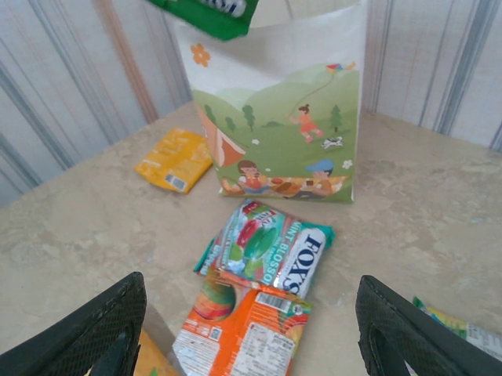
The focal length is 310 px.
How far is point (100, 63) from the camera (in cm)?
65.0
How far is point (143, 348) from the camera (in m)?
0.309
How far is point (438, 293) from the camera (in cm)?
33.9
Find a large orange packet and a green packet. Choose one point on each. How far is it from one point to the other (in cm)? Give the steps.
Large orange packet: at (243, 327), depth ≈ 31.5 cm
Green packet: at (271, 248), depth ≈ 37.7 cm
Offset across the image ≈ 7.5 cm
Depth offset = 37.7 − 31.5 = 6.2 cm
Straight-line distance = √(offset across the image² + depth offset²) = √(7.5² + 6.2²) = 9.7 cm
